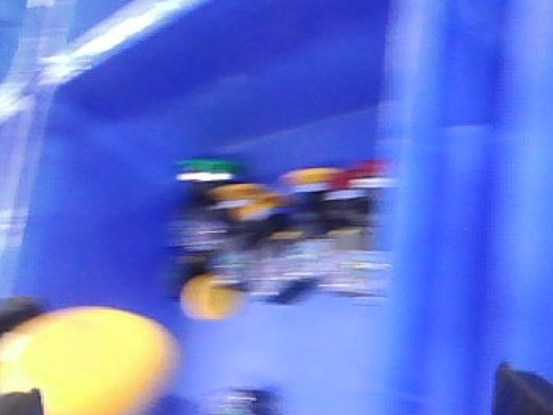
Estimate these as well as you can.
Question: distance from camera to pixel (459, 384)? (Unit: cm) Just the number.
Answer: 26.0

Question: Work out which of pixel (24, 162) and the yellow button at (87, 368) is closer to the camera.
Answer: yellow button at (87, 368)

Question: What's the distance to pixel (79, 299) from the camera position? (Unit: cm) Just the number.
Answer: 63.0

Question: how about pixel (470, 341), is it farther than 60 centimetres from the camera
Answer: No.

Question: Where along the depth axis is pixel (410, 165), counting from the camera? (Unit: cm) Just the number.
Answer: 26.4

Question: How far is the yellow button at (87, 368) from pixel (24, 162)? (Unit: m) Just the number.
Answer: 0.456

